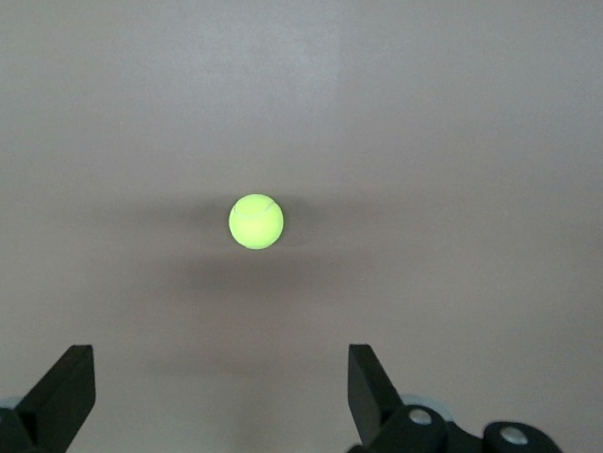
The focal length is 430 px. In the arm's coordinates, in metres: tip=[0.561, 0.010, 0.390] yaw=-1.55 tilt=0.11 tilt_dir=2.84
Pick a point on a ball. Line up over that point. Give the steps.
Ball: at (258, 221)
Where the gripper would land: (252, 180)
Offset right in the image: about 0.007 m
Offset up in the image: about -0.036 m
Image right, in the arm's axes = (cos(yaw), sin(yaw)) = (cos(-1.55), sin(-1.55)) = (0.021, -1.000)
Image up, in the arm's axes = (-sin(yaw), cos(yaw)) = (1.000, 0.021)
Move = offset right * image right + offset up * image up = 0.007 * (0.021, -1.000) + (-0.036) * (1.000, 0.021) = (-0.036, -0.008) m
New position = tip + move = (0.561, 0.010) + (-0.036, -0.008) = (0.525, 0.002) m
Distance to move = sqrt((-0.036)^2 + (-0.008)^2) = 0.037 m
Lined up before the move (within 0.02 m)? 0.037 >= 0.02, so no
